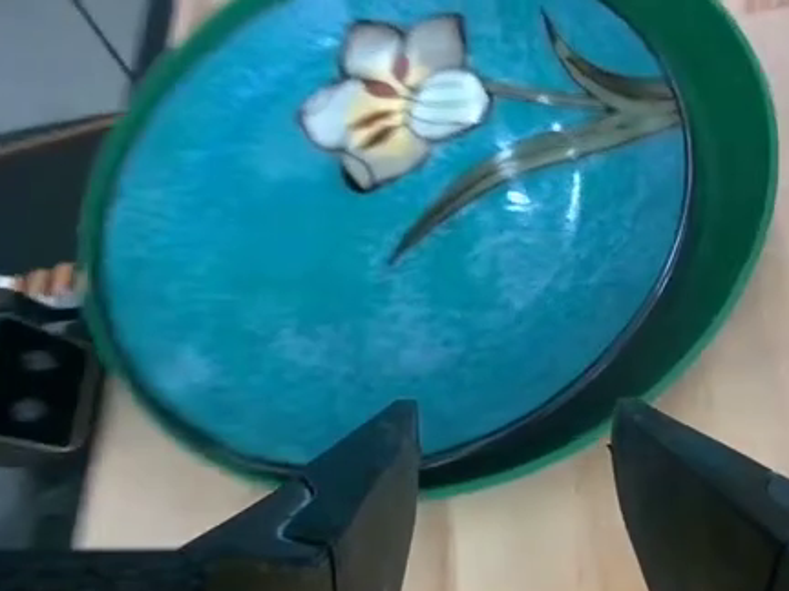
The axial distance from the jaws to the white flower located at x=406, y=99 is 6.2in.
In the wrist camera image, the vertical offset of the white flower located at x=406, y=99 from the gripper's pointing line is 2.2in up.
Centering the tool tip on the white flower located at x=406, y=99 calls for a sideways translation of 1.6in left.
